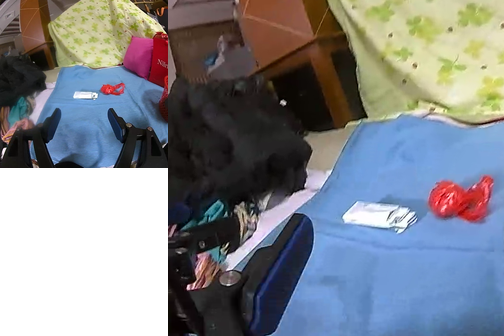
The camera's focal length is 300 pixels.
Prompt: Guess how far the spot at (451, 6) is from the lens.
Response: 92.5 centimetres

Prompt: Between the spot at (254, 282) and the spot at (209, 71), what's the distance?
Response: 491.7 centimetres

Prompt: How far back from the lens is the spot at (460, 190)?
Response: 41.5 centimetres

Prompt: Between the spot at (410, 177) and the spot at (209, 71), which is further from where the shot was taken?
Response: The spot at (209, 71)

